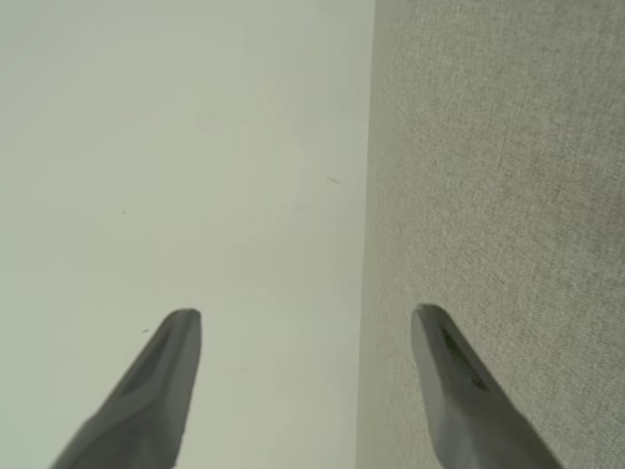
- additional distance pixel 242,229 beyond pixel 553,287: 0.480m
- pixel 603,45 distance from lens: 0.151m
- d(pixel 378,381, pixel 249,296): 0.332m
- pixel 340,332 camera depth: 0.733m
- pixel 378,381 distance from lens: 0.392m
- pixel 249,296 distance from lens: 0.694m
